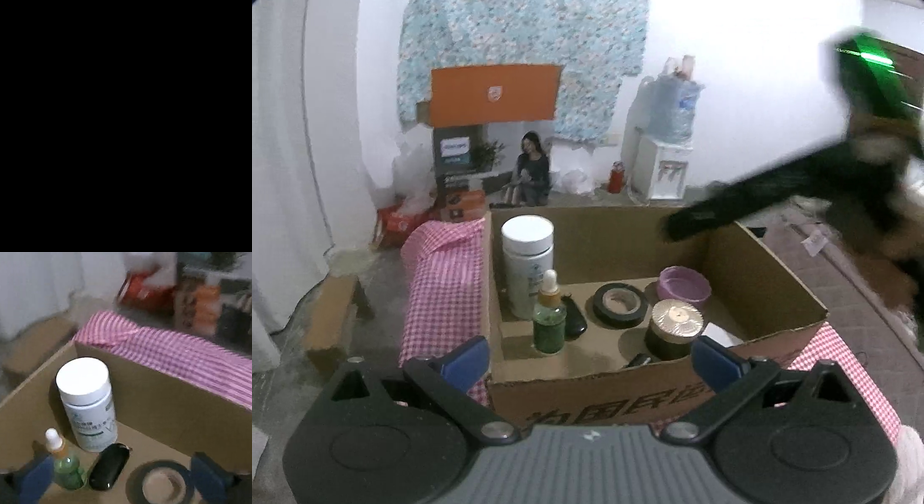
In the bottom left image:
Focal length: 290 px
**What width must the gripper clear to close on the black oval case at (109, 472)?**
My estimate is 3.3 centimetres.

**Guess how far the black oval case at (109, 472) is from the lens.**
Roughly 33.3 centimetres from the viewpoint.

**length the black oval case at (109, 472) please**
About 6.7 centimetres.

